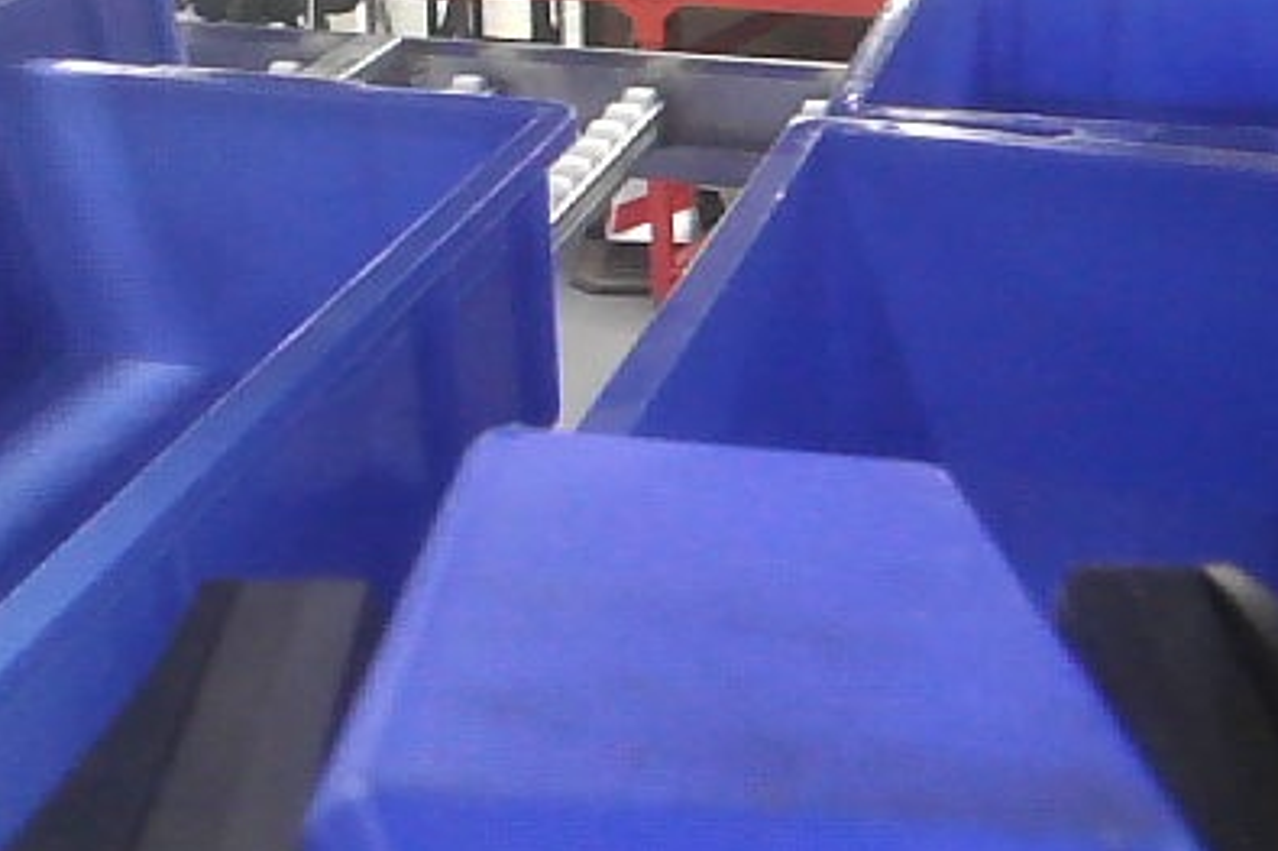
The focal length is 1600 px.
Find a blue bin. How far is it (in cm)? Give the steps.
Position in the image: (729, 778)
Opposite edges: (334, 755), (1134, 755)
Size in the image = 1134 - 334 = 800 px
Actual size ≈ 3.9 cm
Distance = focal length × actual size / size in the image = 1600 × 3.9 / 800 = 7.8 cm
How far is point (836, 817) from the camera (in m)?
0.073
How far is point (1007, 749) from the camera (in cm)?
8.0
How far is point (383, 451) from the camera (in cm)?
61.7
